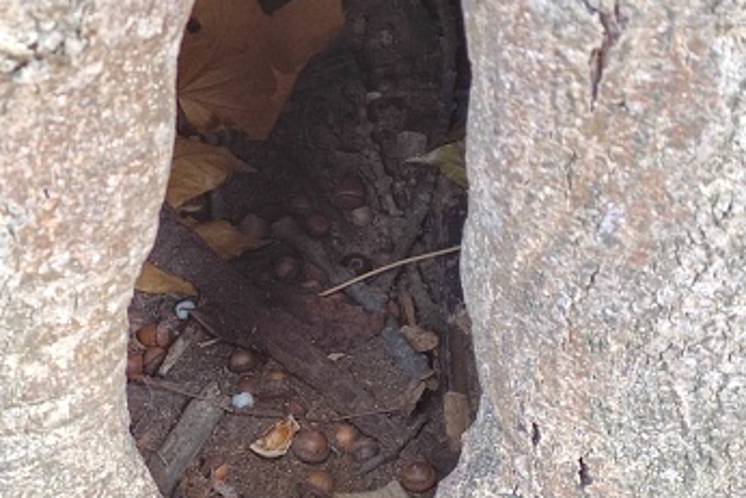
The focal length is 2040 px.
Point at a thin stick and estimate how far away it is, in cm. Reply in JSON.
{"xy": [259, 412], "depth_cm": 83.4}
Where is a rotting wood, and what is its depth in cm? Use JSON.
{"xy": [270, 328], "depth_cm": 84.3}
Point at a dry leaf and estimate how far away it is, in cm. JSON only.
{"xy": [249, 50], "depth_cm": 84.5}
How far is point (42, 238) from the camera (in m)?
0.573
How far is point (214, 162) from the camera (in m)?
0.859
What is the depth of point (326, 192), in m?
0.860
